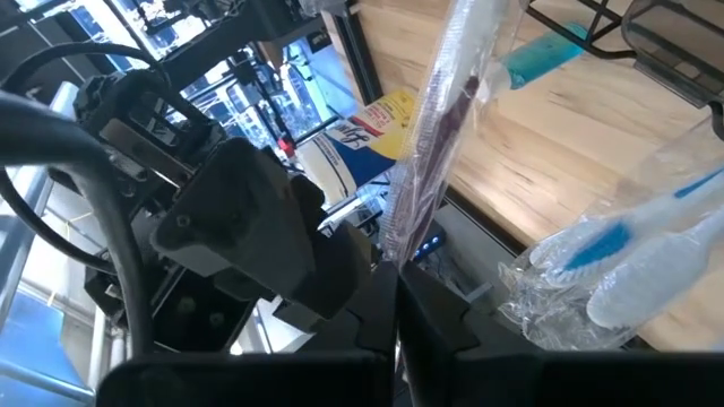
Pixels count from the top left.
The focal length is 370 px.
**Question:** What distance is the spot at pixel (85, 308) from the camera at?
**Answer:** approximately 9.6 feet

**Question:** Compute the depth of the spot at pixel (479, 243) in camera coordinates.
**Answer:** approximately 10.5 feet

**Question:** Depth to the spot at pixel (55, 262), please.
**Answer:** approximately 9.8 feet

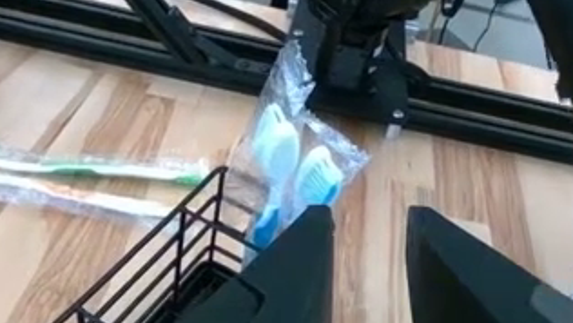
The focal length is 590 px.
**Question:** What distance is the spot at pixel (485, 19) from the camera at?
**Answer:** approximately 9.0 feet

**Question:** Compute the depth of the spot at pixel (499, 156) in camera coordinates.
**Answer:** approximately 1.8 feet

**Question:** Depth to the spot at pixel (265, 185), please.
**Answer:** approximately 0.7 feet

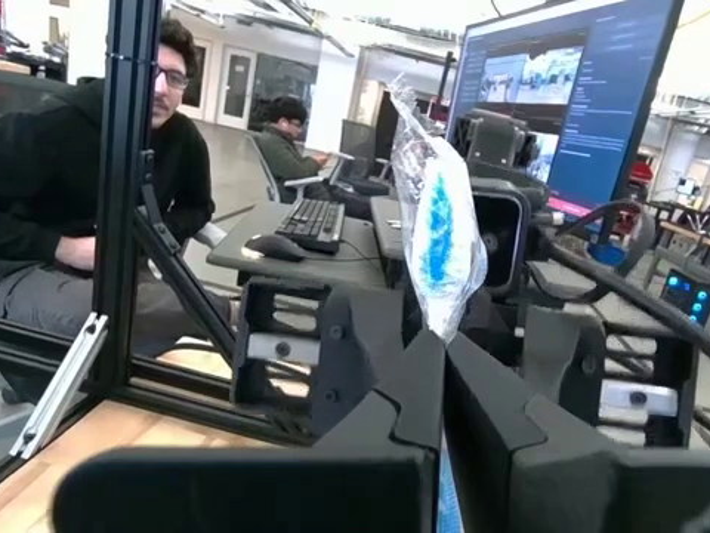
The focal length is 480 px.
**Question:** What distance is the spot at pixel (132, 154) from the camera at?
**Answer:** approximately 1.6 feet

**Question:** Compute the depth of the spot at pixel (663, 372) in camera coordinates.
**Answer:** approximately 0.6 feet

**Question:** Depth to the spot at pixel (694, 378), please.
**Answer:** approximately 0.6 feet

